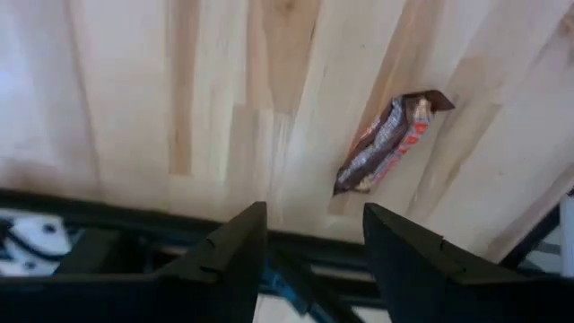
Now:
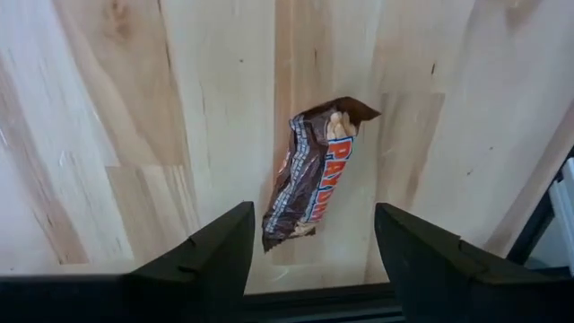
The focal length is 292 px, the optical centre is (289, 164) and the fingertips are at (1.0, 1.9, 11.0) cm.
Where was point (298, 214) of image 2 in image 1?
[368, 172]
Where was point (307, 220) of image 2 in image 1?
[373, 178]
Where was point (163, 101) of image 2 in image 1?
[296, 66]
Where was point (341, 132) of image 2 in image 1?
[424, 115]
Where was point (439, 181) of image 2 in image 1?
[476, 173]
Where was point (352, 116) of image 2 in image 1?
[432, 105]
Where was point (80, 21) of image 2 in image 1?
out of view
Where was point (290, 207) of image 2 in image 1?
[367, 164]
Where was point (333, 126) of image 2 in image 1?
[420, 109]
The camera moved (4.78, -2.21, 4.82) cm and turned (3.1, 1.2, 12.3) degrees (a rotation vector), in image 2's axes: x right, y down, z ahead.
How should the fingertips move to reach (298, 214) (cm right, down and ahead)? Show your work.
In image 1: (368, 172)
Lens distortion: small
Without the rotation = (368, 172) rotated by (-3.1, -1.2, -12.3) degrees = (363, 171)
Parallax in x = 363 - 298 = 65 px
Pixels from centre = 363 - 289 = 74 px
Depth = (focal length * move right - pixels from centre * move ahead) / parallax = (292 * 4.78 - 74 * 4.82) / 65 = (1395.76 - 356.68) / 65 = 1039.08 / 65 = 16.0 cm
Right of the camera = (x - centre x) * depth / focal length = (298 - 289) * 16.0 / 292 = 0.5 cm
Down from the camera = (y - centre y) * depth / focal length = (214 - 164) * 16.0 / 292 = 2.7 cm
Offset = (right, down, depth) - fingertips = (0.5, 2.7, 16.0) - (1.0, 1.9, 11.0) = (-0.5, 0.8, 5.0) cm
Would the fingertips close on that exact spot? no
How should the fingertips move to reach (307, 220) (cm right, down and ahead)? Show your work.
In image 1: (373, 178)
Lens distortion: small
Without the rotation = (373, 178) rotated by (-3.1, -1.2, -12.3) degrees = (369, 176)
Parallax in x = 369 - 307 = 62 px
Pixels from centre = 369 - 289 = 80 px
Depth = (focal length * move right - pixels from centre * move ahead) / parallax = (292 * 4.78 - 80 * 4.82) / 62 = (1395.76 - 385.6) / 62 = 1010.16 / 62 = 16.3 cm
Right of the camera = (x - centre x) * depth / focal length = (307 - 289) * 16.3 / 292 = 1.0 cm
Down from the camera = (y - centre y) * depth / focal length = (220 - 164) * 16.3 / 292 = 3.1 cm
Offset = (right, down, depth) - fingertips = (1.0, 3.1, 16.3) - (1.0, 1.9, 11.0) = (0.0, 1.2, 5.3) cm
Would the fingertips close on that exact spot? no
